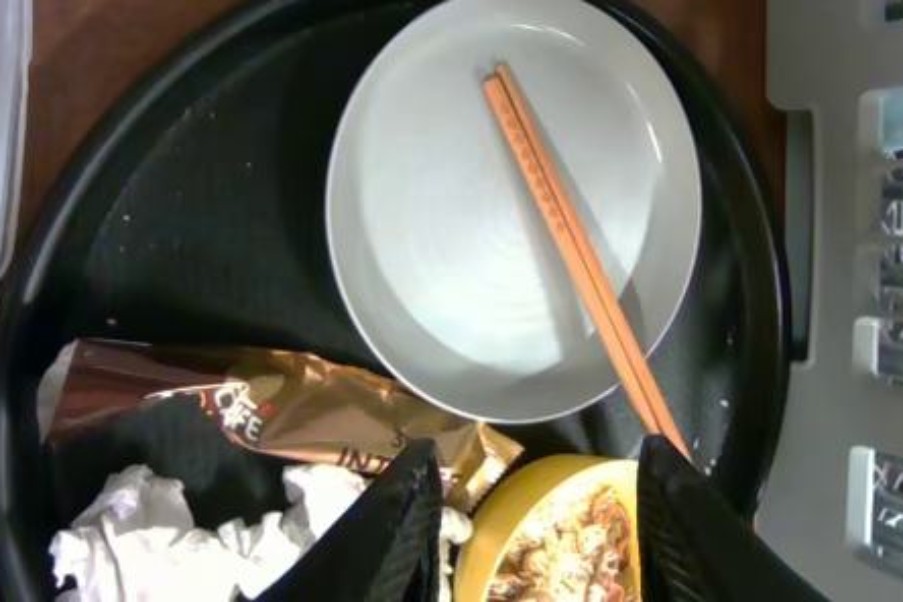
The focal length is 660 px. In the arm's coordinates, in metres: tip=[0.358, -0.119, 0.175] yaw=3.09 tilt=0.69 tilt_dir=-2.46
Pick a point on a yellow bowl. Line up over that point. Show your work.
Yellow bowl: pixel (568, 470)
Spot straight below the gripper: (289, 318)
Error right in the picture ≈ 0.105 m
Error up in the picture ≈ -0.067 m
Picture right, in the arm's axes = (cos(yaw), sin(yaw)) = (cos(3.09), sin(3.09)) = (-0.999, 0.052)
Picture up, in the arm's axes = (-sin(yaw), cos(yaw)) = (-0.052, -0.999)
Move = error right × picture right + error up × picture up = 0.105 × (-0.999, 0.052) + (-0.067) × (-0.052, -0.999) = (-0.101, 0.072) m
Target = tip + move = (0.358, -0.119) + (-0.101, 0.072) = (0.257, -0.047) m
Length of the move = √((-0.101)² + 0.072²) = 0.124 m
Already lined up (within 0.02 m)? 0.124 ≥ 0.02, so no
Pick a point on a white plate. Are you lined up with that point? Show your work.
White plate: pixel (472, 324)
Spot straight below the gripper: (289, 318)
Error right in the picture ≈ 0.078 m
Error up in the picture ≈ -0.008 m
Picture right, in the arm's axes = (cos(yaw), sin(yaw)) = (cos(3.09), sin(3.09)) = (-0.999, 0.052)
Picture up, in the arm's axes = (-sin(yaw), cos(yaw)) = (-0.052, -0.999)
Move = error right × picture right + error up × picture up = 0.078 × (-0.999, 0.052) + (-0.008) × (-0.052, -0.999) = (-0.078, 0.012) m
Target = tip + move = (0.358, -0.119) + (-0.078, 0.012) = (0.280, -0.107) m
Length of the move = √((-0.078)² + 0.012²) = 0.079 m
Lined up (within 0.02 m)? 0.079 ≥ 0.02, so no
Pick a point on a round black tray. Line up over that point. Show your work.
Round black tray: pixel (173, 255)
Spot straight below the gripper: (289, 318)
Error right in the picture ≈ -0.039 m
Error up in the picture ≈ 0.024 m
Picture right, in the arm's axes = (cos(yaw), sin(yaw)) = (cos(3.09), sin(3.09)) = (-0.999, 0.052)
Picture up, in the arm's axes = (-sin(yaw), cos(yaw)) = (-0.052, -0.999)
Move = error right × picture right + error up × picture up = -0.039 × (-0.999, 0.052) + 0.024 × (-0.052, -0.999) = (0.038, -0.026) m
Target = tip + move = (0.358, -0.119) + (0.038, -0.026) = (0.396, -0.145) m
Length of the move = √(0.038² + (-0.026)²) = 0.046 m
Already lined up (within 0.02 m)? 0.046 ≥ 0.02, so no
